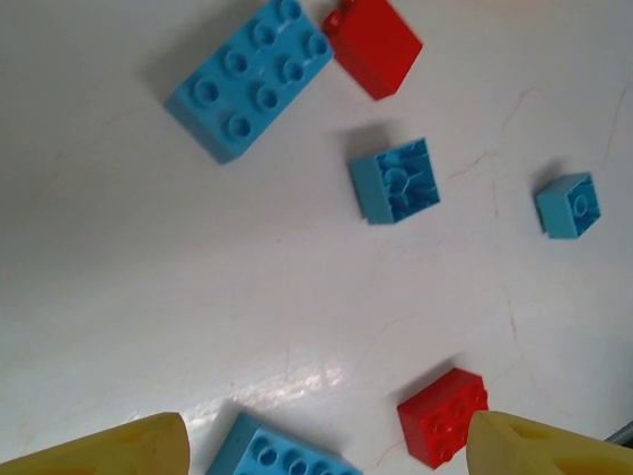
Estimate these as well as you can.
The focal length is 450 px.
Question: How far must I push the gripper forward so the fingertips line up with the long blue brick at x=286, y=474 in cm? Digits only.
Answer: 5.9

Question: Would you say the small blue brick at x=568, y=204 is left or right of the gripper?
Answer: right

Question: If I'm looking through this camera, how far away is the small blue brick at x=568, y=204 in cm? Digits only.
Answer: 26.6

Question: How far across, left or right, is the red brick at x=444, y=415 from the jaws in cm? Digits only. Use signs: + is left.
Answer: -6.2

Question: in the cam frame, jaws up or down toward the long blue brick at x=286, y=474
Answer: down

Question: left or right to line up w/ the long blue brick at x=286, y=474?
Answer: left

Question: Going 20 cm along the direction the fingers point: short of the red brick at x=444, y=415 still? Write 1 for yes and 0 for no.
Answer: 0

